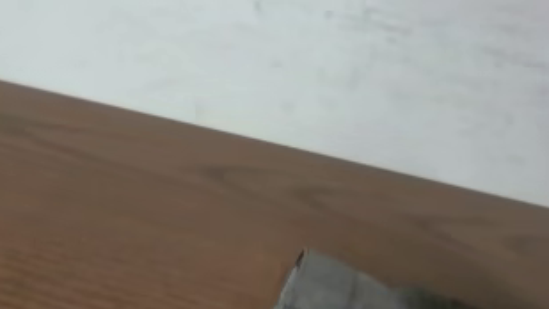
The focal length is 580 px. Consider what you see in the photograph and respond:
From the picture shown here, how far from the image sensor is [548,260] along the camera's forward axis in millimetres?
543

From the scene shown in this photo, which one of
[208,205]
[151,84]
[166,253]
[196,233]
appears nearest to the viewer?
[166,253]

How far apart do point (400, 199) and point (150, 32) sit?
292 mm

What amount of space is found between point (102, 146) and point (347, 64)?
0.814 feet

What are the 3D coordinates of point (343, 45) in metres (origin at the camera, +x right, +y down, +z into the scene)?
(0.063, -0.102, 0.577)

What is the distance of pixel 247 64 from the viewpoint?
1.913ft

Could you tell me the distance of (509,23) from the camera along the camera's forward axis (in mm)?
571

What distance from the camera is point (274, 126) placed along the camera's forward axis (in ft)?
2.000

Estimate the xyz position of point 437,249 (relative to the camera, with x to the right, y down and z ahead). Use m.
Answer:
(0.137, 0.082, 0.507)

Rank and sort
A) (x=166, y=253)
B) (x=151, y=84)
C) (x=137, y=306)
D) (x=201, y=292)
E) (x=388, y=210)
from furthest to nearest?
(x=151, y=84) → (x=388, y=210) → (x=166, y=253) → (x=201, y=292) → (x=137, y=306)

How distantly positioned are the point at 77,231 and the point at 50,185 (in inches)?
2.52

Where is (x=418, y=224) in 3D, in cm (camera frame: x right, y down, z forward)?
(12.8, 6.5, 53.9)

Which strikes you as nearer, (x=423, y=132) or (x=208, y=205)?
(x=208, y=205)

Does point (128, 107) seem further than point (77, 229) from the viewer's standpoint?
Yes

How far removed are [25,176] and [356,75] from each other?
32.6cm

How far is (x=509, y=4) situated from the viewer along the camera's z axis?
1.854 ft

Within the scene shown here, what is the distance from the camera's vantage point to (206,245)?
422mm

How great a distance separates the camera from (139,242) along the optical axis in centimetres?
40.4

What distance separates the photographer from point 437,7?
565 mm

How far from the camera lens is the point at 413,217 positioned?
1.805ft

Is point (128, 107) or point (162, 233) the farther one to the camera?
point (128, 107)

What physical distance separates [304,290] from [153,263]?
107mm

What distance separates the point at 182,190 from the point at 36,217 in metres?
0.129
